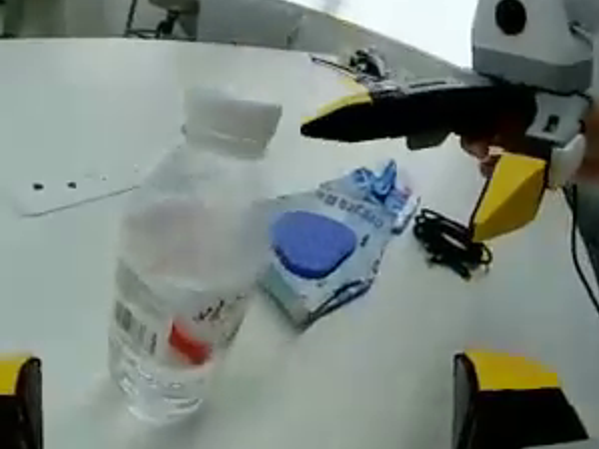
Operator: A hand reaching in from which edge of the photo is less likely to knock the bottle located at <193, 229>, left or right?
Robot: right
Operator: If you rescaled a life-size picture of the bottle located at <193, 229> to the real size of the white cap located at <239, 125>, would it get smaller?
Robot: yes
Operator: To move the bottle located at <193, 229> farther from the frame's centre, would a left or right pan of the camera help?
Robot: right
